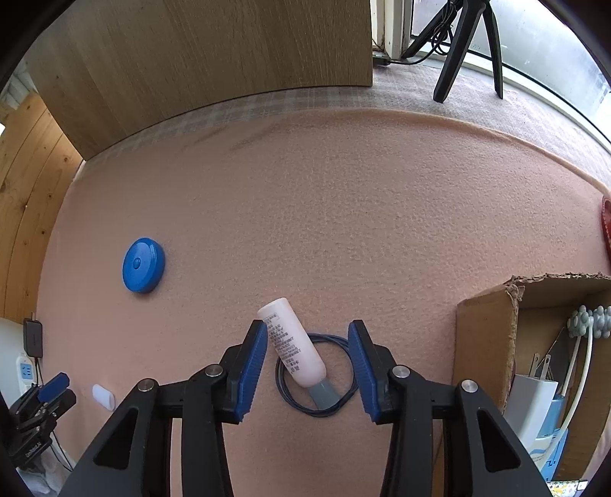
Prompt: How far into the scene is the cardboard box at x=485, y=345, counting from the camera in millimeters?
Response: The cardboard box at x=485, y=345 sits about 87 millimeters away.

Prompt: Which one is deeper in the image, the point at x=133, y=324 or the point at x=340, y=82?
Response: The point at x=340, y=82 is the farther one.

Prompt: Check whether the point at x=438, y=405 lies at a greater depth than the point at x=172, y=377. Return a boolean.
Response: False

Prompt: Less than 60 millimeters between the lens and the pink tube at x=292, y=346? Return a boolean.
Response: False

Prompt: What is the depth value of the point at x=278, y=426 in millimeters?
Response: Somewhere near 130 millimeters.

Prompt: Quick one: the point at x=141, y=273 or the point at x=194, y=379, which is farther out from the camera?
Response: The point at x=141, y=273 is farther.

